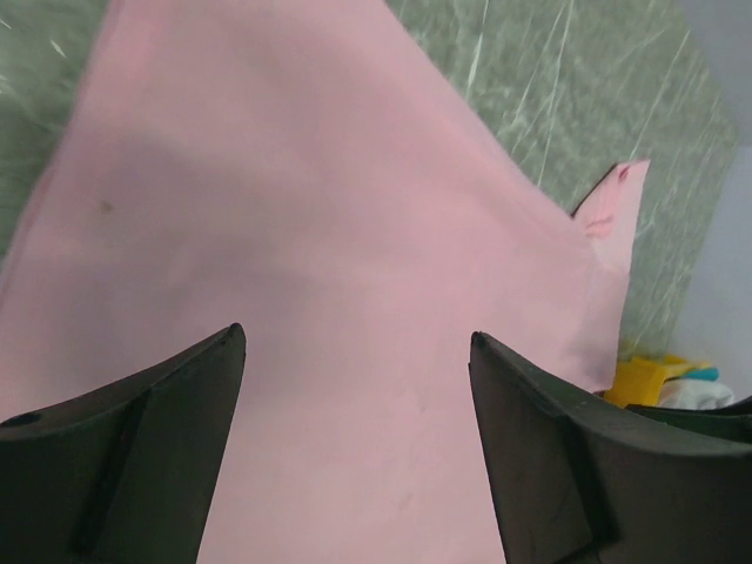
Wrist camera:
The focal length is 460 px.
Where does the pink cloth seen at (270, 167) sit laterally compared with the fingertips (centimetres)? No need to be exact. left: 5
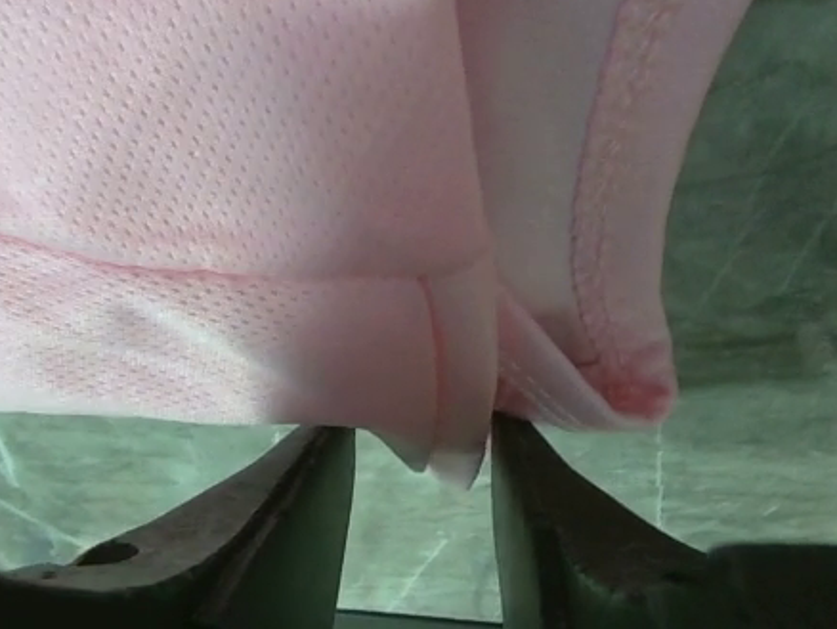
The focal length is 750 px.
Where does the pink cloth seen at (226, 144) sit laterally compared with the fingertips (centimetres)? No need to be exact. left: 2
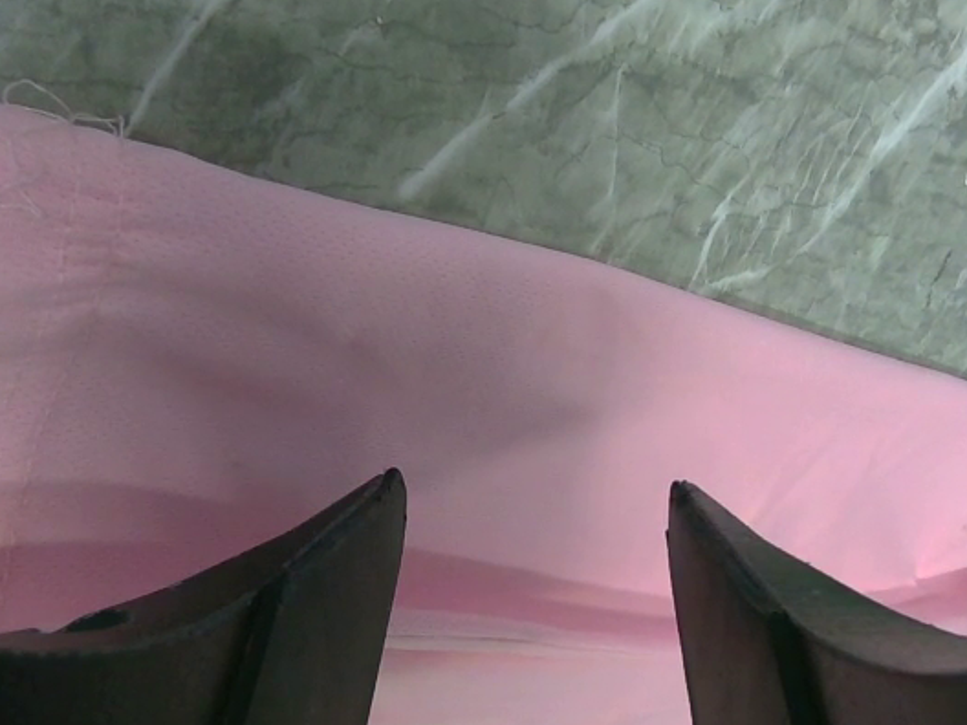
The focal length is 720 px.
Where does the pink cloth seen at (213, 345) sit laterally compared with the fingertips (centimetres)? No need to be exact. left: 6
